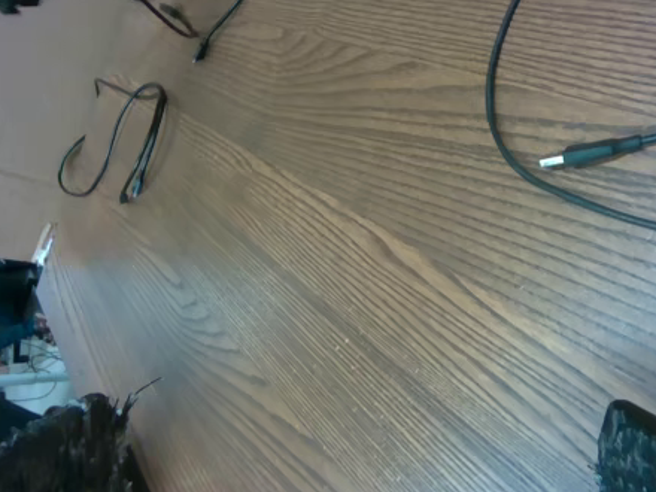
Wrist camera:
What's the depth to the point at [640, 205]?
228 millimeters
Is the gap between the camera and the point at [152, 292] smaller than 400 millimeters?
no
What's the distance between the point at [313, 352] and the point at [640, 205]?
247 millimeters
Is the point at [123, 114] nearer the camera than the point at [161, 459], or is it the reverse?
the point at [161, 459]
